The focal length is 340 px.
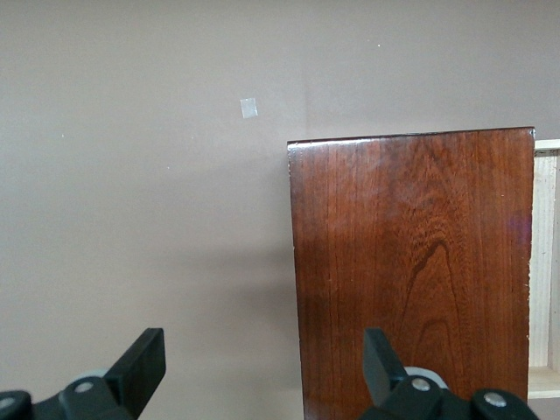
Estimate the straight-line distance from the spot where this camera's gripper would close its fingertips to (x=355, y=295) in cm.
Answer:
22.5

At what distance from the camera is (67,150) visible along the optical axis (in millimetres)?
565

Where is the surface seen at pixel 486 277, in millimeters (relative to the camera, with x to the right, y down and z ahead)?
(221, 69, 364)

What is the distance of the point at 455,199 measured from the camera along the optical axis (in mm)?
354

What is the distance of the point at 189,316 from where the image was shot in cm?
59.6

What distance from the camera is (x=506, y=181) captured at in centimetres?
35.1

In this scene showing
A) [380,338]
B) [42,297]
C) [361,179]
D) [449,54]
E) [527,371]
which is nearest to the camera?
[380,338]

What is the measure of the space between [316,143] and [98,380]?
0.29m

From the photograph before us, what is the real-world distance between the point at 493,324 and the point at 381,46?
0.43 metres

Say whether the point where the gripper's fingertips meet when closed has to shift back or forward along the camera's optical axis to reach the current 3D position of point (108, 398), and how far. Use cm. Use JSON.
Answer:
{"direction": "back", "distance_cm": 5.6}

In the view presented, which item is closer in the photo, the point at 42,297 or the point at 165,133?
the point at 165,133

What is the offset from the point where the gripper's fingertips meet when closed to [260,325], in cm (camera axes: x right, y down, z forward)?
(-2.9, 13.5, 43.2)

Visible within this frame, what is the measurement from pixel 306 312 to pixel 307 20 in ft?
1.45

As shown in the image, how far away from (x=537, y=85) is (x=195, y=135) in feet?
1.83

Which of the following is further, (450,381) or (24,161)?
(24,161)

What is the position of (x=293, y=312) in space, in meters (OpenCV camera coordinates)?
(0.019, 0.173, 0.592)

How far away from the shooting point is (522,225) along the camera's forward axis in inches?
14.02

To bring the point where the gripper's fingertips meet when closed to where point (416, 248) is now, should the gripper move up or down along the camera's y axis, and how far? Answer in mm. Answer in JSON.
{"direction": "up", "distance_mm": 25}

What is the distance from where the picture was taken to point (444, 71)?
0.54 metres

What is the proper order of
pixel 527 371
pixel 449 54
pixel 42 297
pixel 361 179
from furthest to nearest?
pixel 42 297
pixel 449 54
pixel 527 371
pixel 361 179

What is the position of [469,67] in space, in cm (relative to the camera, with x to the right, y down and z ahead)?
(29.8, -23.3, 53.6)

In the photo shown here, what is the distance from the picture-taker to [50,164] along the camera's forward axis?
22.36 inches

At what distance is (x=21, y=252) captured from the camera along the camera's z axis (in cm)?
58.9

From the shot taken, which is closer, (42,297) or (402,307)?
(402,307)

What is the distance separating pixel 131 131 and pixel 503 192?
53.6 cm

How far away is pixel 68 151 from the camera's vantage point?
56.5cm

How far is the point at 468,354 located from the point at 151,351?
367 millimetres
